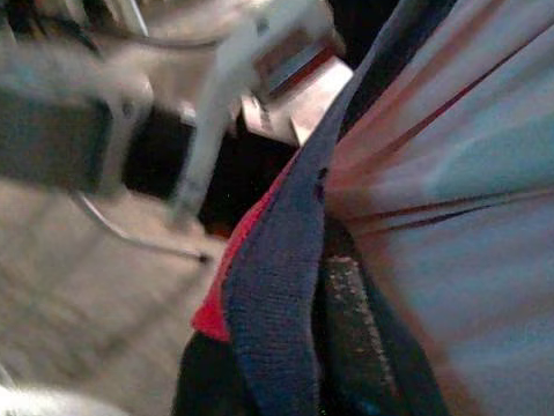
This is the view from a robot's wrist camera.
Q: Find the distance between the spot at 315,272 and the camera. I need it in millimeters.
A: 68mm
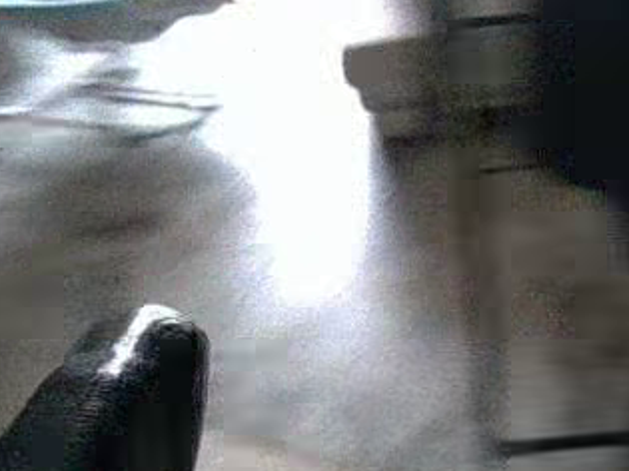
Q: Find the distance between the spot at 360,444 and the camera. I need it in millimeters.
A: 885mm
